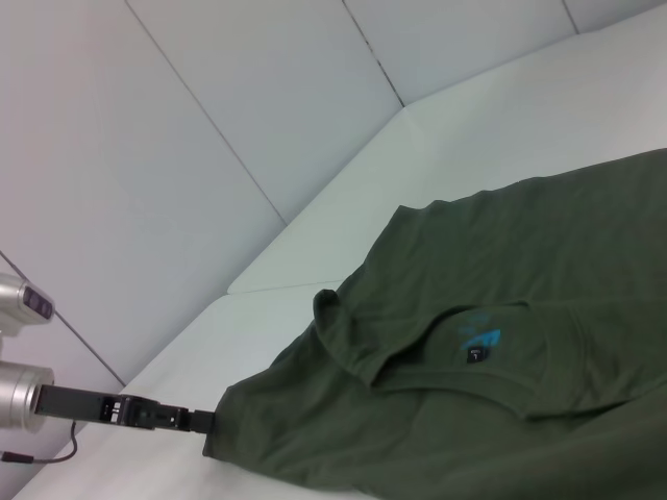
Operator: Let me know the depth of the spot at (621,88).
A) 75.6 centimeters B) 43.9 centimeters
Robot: A)
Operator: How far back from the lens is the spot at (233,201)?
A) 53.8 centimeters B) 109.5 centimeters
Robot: B)
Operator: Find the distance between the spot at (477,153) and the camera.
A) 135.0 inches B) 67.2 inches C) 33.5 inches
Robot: C)
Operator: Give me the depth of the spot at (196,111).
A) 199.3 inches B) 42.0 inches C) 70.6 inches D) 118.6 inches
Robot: B)
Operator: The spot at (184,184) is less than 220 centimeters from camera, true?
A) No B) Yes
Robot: B)
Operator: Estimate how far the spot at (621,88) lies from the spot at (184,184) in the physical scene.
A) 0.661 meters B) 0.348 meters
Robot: A)
